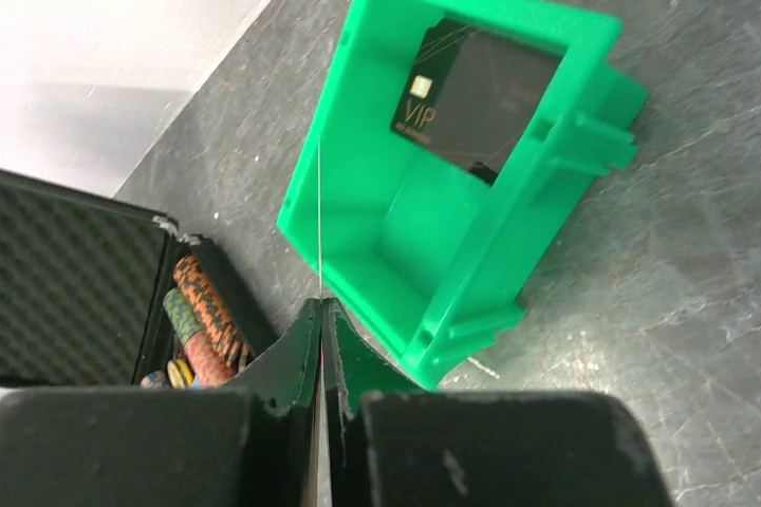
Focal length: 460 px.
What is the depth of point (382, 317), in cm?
25.2
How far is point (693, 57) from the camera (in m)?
0.178
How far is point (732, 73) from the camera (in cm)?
16.9
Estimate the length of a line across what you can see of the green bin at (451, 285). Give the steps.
Physical size ≈ 13.1 cm
Edge pixels: (309, 130), (566, 218)
Size in pixels = √((566 - 309)² + (218 - 130)²) = 272 px
